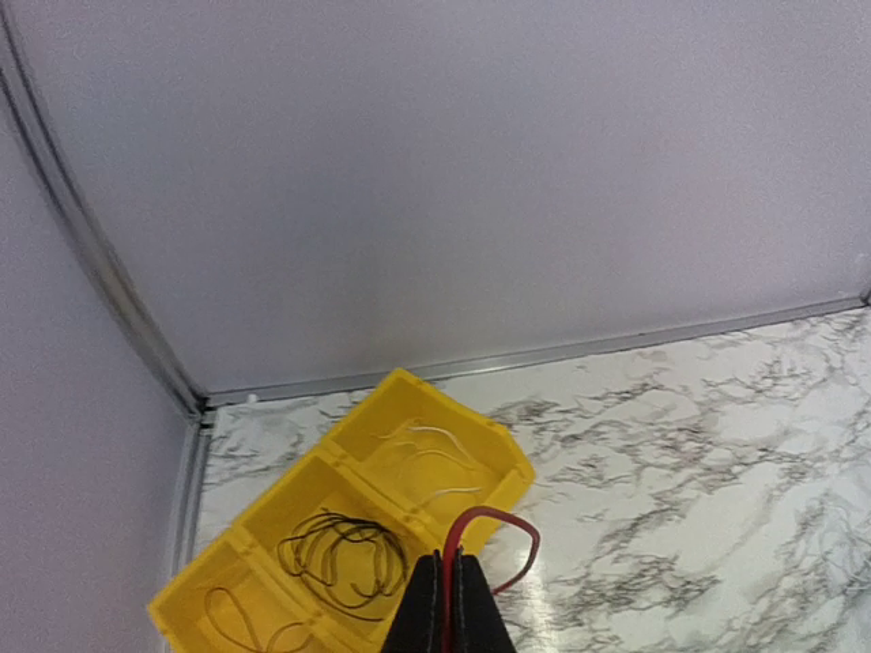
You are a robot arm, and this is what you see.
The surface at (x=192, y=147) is 33 centimeters above the table.
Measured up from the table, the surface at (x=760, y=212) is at 18 centimeters.
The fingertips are 34 centimeters off the table.
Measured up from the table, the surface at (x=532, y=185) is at 24 centimeters.
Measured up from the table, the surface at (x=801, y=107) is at 33 centimeters.
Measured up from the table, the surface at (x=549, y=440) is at 0 centimeters.
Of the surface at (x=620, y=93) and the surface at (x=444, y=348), the surface at (x=444, y=348) is lower.
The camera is 45 centimeters above the table.
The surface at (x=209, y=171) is 30 centimeters above the table.
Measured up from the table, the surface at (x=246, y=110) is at 35 centimeters.
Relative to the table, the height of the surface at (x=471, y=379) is 0 centimeters.
